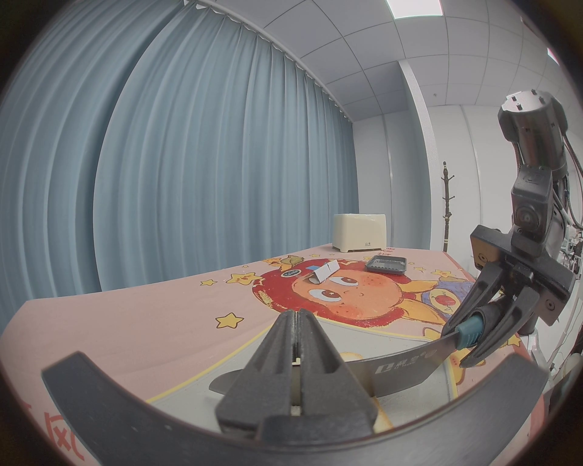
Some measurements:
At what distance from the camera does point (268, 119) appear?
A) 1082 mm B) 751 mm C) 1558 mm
A
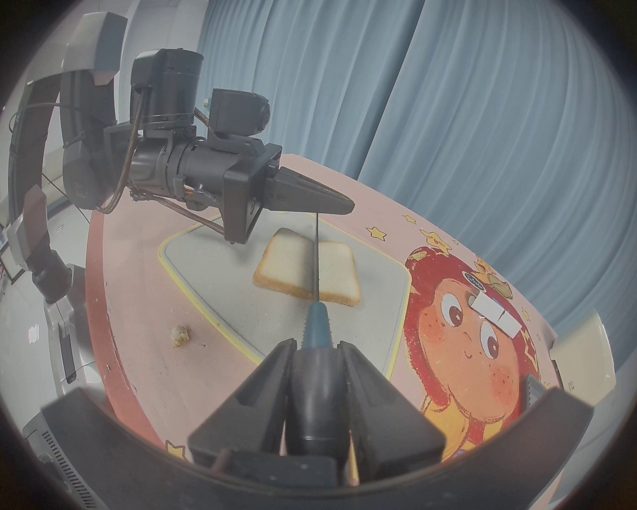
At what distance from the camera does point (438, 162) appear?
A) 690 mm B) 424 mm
A
